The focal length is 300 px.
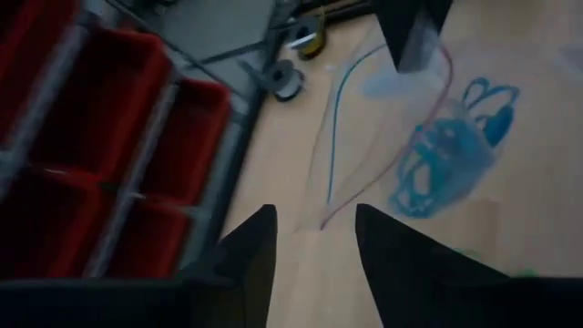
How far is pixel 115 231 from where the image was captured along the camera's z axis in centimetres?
103.7

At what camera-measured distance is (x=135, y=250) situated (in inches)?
45.86

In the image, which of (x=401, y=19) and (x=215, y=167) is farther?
(x=215, y=167)

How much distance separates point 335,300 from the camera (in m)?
0.35

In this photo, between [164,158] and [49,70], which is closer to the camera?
[49,70]

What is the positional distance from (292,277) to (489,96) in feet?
1.06

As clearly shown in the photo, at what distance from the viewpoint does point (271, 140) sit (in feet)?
1.69

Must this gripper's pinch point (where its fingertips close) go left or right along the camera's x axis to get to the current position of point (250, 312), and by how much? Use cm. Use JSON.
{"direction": "left", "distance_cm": 2.0}

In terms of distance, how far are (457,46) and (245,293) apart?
42.0 centimetres

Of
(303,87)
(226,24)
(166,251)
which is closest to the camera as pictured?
(303,87)

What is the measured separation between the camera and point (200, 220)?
128.3cm

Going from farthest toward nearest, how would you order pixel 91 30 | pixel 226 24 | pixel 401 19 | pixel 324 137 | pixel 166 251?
pixel 226 24, pixel 166 251, pixel 91 30, pixel 324 137, pixel 401 19

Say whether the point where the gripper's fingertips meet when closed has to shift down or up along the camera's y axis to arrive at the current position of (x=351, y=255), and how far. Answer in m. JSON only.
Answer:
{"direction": "down", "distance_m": 0.089}

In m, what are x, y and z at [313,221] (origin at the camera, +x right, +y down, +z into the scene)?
(0.028, 0.076, 0.405)

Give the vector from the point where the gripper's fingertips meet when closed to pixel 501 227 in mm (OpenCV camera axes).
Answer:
(189, 39, 170)

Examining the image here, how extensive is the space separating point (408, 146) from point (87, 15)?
1040 mm

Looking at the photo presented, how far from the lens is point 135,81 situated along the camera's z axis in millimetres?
1191

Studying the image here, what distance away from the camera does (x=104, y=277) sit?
1.05 m

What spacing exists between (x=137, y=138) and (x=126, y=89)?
0.25 m

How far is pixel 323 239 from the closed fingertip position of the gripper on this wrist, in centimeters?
28.9

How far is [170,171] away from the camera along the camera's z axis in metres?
1.29

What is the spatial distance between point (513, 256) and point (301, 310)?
0.783 ft

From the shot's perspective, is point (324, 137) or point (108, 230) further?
point (108, 230)

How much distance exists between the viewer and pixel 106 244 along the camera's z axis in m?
1.01

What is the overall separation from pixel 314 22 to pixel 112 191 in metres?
0.90

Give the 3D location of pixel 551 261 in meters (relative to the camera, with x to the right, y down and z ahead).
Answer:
(0.222, 0.082, 0.251)

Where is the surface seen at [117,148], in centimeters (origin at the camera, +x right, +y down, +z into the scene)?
(-60.4, -6.1, 100.2)
